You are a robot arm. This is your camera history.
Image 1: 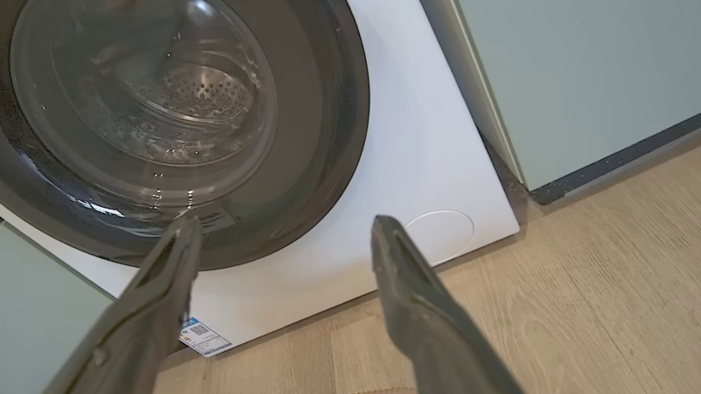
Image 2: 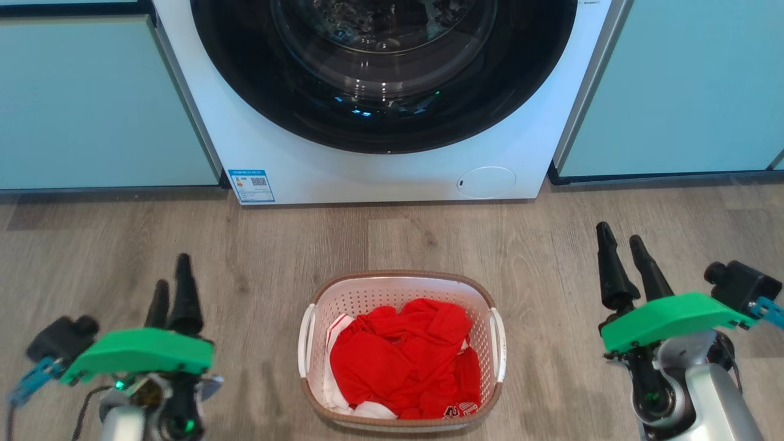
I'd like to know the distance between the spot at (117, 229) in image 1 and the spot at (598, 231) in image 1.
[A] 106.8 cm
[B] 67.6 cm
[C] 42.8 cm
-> B
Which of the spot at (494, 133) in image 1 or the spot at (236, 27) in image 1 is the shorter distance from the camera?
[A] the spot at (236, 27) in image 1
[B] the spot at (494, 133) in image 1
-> A
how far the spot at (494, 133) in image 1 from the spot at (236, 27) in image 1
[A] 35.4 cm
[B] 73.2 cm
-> A
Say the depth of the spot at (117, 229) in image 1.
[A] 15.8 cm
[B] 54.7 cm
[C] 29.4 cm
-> B
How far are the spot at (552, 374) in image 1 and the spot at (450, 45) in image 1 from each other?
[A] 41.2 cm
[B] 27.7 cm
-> A
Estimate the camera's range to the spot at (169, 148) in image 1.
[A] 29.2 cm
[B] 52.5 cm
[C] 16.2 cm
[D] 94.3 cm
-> B
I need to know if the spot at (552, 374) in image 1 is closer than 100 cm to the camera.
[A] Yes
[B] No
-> A
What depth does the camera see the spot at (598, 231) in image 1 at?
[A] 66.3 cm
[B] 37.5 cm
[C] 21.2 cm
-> A
